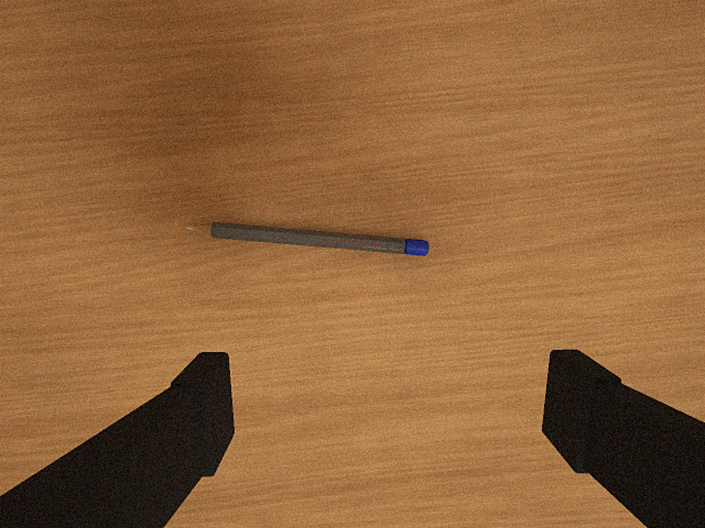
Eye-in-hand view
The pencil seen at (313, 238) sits 163 mm from the camera.
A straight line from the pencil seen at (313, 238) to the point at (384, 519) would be 167 mm long.
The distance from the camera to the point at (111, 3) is 151 mm.
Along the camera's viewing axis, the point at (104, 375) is 185 mm out.
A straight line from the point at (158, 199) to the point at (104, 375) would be 98 mm long.
